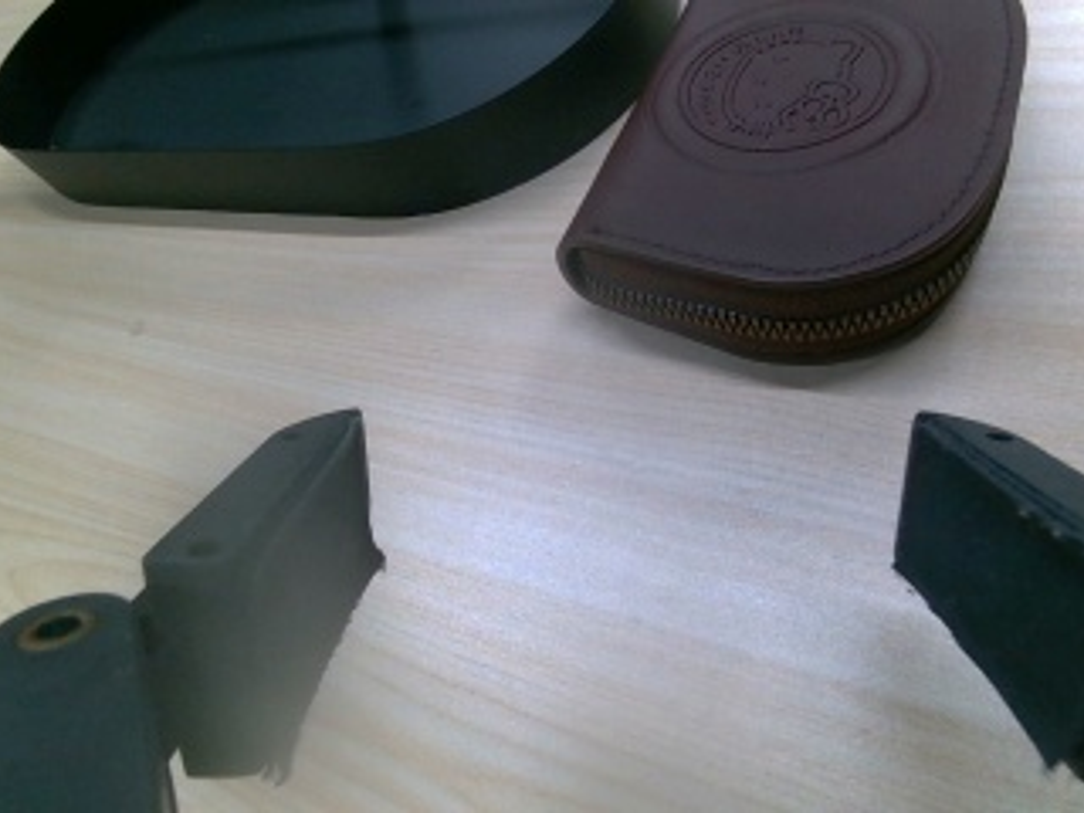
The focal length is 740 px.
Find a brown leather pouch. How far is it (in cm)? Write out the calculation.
Location: (777, 232)
Edge pixels: (597, 181), (1001, 181)
Size in pixels = 1001 - 597 = 404 px
Actual size ≈ 8.3 cm
Distance = focal length · actual size / size in pixels = 740 · 8.3 / 404 = 15.2 cm
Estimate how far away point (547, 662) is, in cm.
14.4
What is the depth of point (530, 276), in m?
0.20
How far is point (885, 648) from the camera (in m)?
0.13
